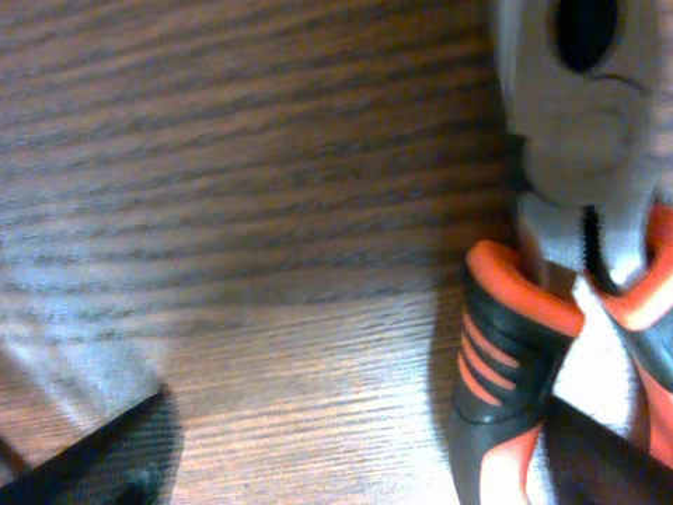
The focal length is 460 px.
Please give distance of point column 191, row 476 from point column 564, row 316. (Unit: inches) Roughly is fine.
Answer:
4 inches
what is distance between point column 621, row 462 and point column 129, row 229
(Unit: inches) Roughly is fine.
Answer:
3 inches
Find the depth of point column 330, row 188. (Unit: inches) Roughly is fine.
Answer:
3 inches
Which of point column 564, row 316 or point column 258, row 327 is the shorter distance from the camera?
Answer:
Point column 564, row 316
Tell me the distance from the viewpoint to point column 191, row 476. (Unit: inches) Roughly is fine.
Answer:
4 inches
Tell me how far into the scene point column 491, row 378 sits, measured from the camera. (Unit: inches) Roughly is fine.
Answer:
3 inches
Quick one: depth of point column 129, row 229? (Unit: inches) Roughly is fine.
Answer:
3 inches
